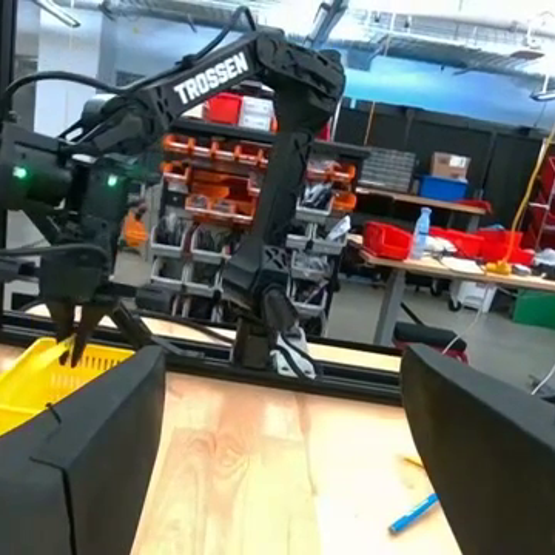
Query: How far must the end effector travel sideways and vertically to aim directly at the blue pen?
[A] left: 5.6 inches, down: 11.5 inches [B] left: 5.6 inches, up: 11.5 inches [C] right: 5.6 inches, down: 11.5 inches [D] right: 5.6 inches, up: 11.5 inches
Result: [C]
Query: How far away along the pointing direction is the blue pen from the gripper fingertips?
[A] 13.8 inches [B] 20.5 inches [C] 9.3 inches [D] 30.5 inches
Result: [C]
